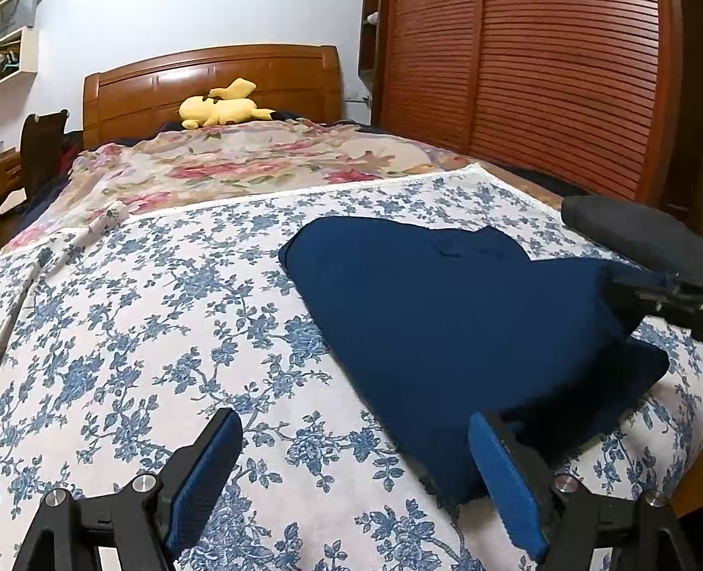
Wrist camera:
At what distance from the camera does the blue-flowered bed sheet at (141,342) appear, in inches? 11.1 in
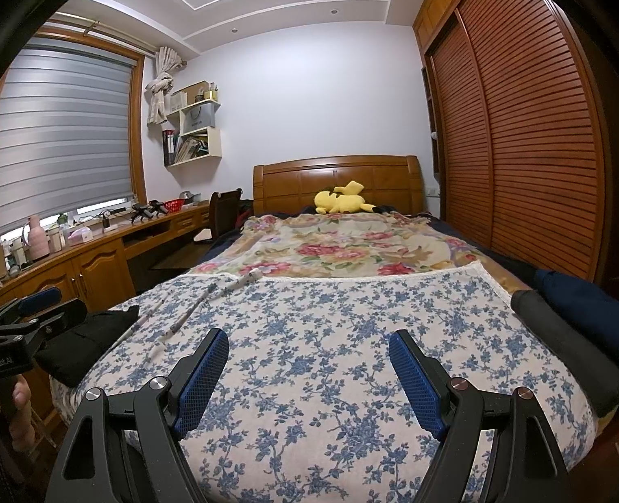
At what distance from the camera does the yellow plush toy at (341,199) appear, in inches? 79.4 in
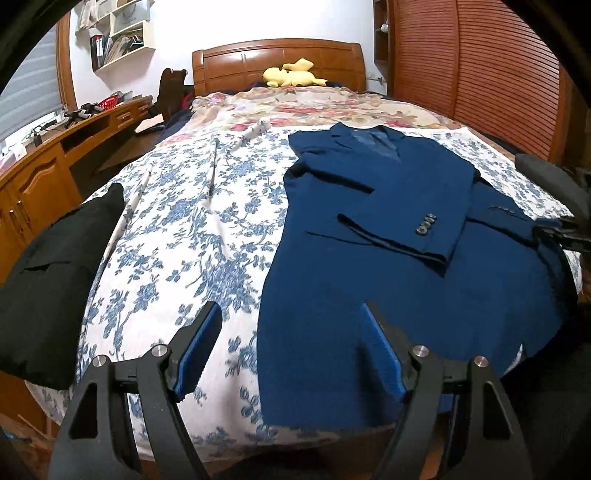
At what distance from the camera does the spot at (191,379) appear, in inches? 2.7 in
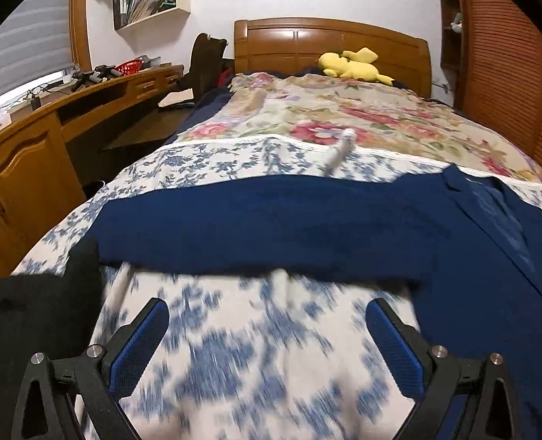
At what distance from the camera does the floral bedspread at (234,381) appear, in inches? 5.0 in
